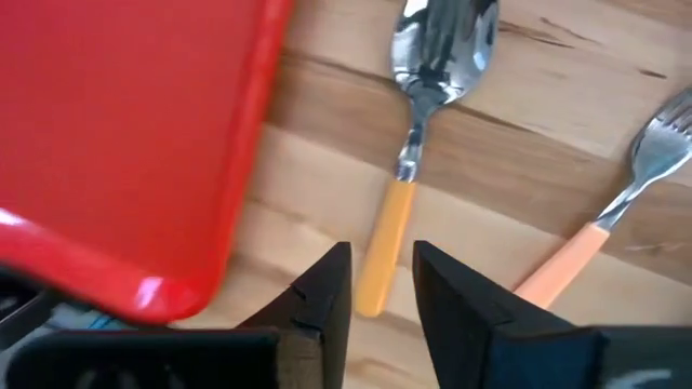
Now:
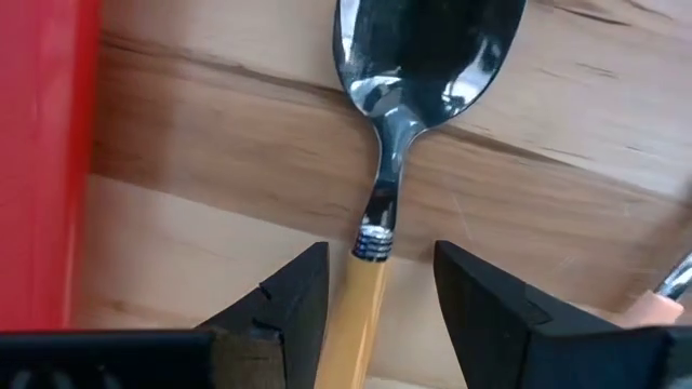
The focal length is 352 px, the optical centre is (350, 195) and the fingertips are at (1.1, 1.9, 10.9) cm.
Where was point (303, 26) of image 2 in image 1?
[374, 40]
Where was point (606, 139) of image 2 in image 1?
[562, 118]
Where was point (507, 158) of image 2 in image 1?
[497, 126]
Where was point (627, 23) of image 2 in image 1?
[572, 46]
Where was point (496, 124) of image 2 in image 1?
[490, 105]
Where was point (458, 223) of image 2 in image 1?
[462, 166]
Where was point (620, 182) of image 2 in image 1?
[573, 147]
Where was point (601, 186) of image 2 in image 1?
[560, 149]
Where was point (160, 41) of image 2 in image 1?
[300, 49]
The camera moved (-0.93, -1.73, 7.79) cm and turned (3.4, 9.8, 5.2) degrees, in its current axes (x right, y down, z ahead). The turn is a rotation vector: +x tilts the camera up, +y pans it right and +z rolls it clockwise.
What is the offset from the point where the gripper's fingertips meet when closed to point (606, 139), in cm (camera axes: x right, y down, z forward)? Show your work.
In image 1: (562, 118)
Lens distortion: small
Without the rotation = (562, 118) rotated by (-3.4, -9.8, -5.2) degrees = (479, 130)
Parallax in x = 479 - 606 = -127 px
Pixels from centre = 479 - 350 = 129 px
Depth = (focal length × move right - pixels from centre × move ahead) / parallax = (352 × (-0.93) - 129 × 7.79) / (-127) = (-327.36 - 1004.91) / (-127) = -1332.27 / (-127) = 10.5 cm
Right of the camera = (x - centre x) × depth / focal length = (606 - 350) × 10.5 / 352 = 7.6 cm
Down from the camera = (y - centre y) × depth / focal length = (139 - 195) × 10.5 / 352 = -1.7 cm
From the fingertips = (right, down, depth) - fingertips = (7.6, -1.7, 10.5) - (1.1, 1.9, 10.9) = (6.5, -3.6, -0.4) cm
Would the fingertips close on that exact spot? no
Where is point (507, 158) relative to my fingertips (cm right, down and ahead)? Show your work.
In image 1: (497, 126)
Lens distortion: small
Without the rotation = (497, 126) rotated by (-3.4, -9.8, -5.2) degrees = (424, 141)
Parallax in x = 424 - 507 = -83 px
Pixels from centre = 424 - 350 = 74 px
Depth = (focal length × move right - pixels from centre × move ahead) / parallax = (352 × (-0.93) - 74 × 7.79) / (-83) = (-327.36 - 576.46) / (-83) = -903.82 / (-83) = 10.9 cm
Right of the camera = (x - centre x) × depth / focal length = (507 - 350) × 10.9 / 352 = 4.9 cm
Down from the camera = (y - centre y) × depth / focal length = (158 - 195) × 10.9 / 352 = -1.1 cm
From the fingertips = (right, down, depth) - fingertips = (4.9, -1.1, 10.9) - (1.1, 1.9, 10.9) = (3.8, -3.0, 0.0) cm
Would the fingertips close on that exact spot? no
